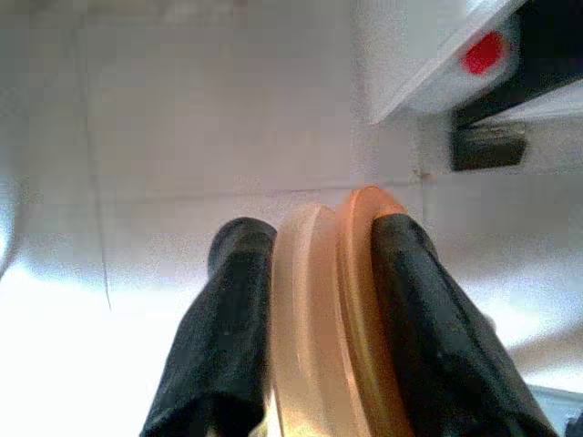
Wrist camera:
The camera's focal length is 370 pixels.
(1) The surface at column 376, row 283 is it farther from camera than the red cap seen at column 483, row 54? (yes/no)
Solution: no
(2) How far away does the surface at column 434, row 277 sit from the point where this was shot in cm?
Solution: 6.8 centimetres
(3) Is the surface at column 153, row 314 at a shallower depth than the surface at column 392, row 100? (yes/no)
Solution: no
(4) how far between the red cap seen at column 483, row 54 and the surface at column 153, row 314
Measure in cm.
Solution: 68.1 centimetres
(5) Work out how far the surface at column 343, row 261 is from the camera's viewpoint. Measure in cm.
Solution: 8.1 centimetres
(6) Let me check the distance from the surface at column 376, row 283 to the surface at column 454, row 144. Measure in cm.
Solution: 64.3 centimetres
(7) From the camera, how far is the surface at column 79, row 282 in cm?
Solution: 70.9 centimetres
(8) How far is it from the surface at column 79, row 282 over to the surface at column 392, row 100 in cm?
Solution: 65.2 centimetres
